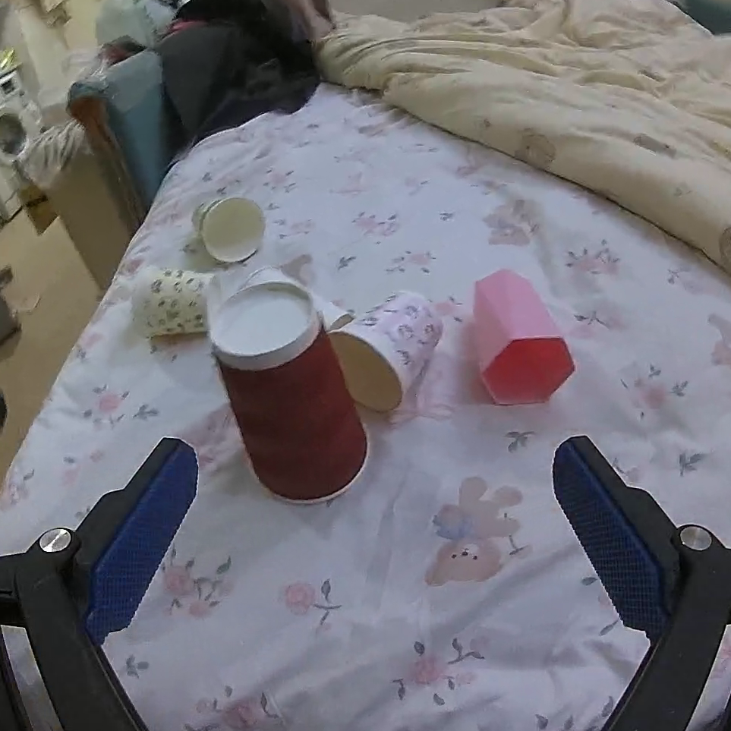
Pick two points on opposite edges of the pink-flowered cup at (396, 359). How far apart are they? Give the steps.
True size ≈ 6.1 cm
Opposite edges: (371, 309), (412, 388)
Size in pixels = √((412 − 371)² + (388 − 309)²) = 89 px
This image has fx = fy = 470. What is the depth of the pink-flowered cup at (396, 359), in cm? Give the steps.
Distance from the camera = focal length × true size / size in pixels = 470 × 6.1 / 89 = 32.2 cm
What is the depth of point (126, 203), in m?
0.622
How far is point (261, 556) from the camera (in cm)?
25.3
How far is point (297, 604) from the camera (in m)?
0.227
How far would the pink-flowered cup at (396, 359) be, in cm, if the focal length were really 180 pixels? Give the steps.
Distance from the camera = focal length × true size / size in pixels = 180 × 6.1 / 89 = 12.3 cm
